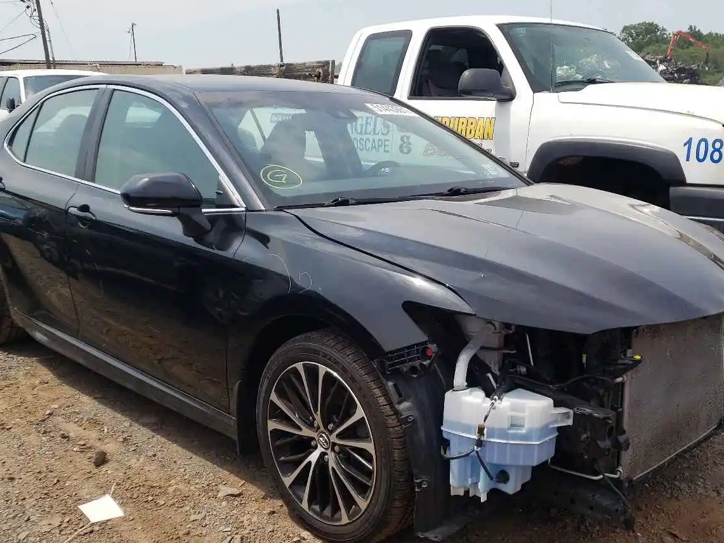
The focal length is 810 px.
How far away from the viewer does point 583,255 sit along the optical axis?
9.20 feet

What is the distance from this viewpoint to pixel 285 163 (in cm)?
347

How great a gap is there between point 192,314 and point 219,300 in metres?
0.20

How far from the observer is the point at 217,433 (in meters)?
4.05

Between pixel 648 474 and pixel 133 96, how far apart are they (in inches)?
114

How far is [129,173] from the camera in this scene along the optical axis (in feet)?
12.7

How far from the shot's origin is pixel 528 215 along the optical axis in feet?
10.6

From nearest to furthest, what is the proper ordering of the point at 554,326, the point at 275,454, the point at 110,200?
the point at 554,326 < the point at 275,454 < the point at 110,200

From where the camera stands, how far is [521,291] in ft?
8.52

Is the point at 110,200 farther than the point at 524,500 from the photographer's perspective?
Yes

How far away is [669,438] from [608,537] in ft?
1.51

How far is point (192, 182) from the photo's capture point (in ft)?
11.1

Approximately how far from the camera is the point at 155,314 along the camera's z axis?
3.58 meters

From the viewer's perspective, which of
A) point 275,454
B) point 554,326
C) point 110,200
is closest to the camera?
point 554,326

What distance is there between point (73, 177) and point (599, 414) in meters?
2.94

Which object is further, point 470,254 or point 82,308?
point 82,308

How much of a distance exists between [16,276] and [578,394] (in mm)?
3378

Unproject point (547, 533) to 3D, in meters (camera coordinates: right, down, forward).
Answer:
(0.71, 1.00, 3.07)

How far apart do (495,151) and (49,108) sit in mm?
3132

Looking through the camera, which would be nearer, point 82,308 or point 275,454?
point 275,454

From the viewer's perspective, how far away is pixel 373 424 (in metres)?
2.73

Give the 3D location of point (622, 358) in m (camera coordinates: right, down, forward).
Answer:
(0.85, 0.28, 2.63)

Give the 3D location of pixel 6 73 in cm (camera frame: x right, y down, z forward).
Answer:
(-620, -346, 1443)
